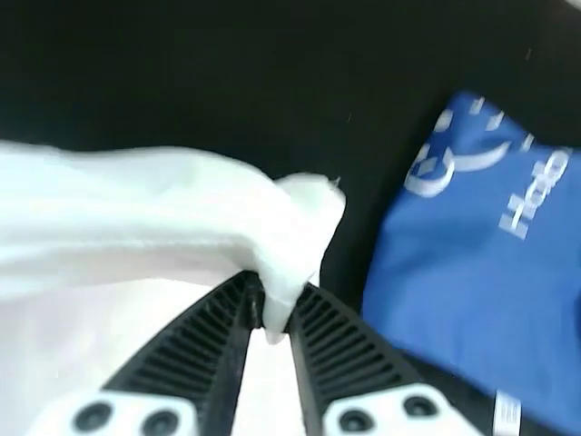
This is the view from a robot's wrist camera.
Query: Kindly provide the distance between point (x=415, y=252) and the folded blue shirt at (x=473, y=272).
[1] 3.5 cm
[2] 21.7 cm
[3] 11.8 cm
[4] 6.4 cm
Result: [1]
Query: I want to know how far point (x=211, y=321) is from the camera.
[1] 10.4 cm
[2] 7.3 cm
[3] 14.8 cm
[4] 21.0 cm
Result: [1]
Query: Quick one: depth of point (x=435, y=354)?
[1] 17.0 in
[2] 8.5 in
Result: [2]
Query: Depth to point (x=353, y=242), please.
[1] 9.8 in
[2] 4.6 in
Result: [1]
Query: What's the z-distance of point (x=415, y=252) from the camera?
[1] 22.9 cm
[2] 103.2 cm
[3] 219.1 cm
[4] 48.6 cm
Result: [1]
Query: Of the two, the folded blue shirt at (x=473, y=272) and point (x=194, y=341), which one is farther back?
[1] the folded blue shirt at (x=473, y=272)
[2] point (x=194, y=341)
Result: [1]
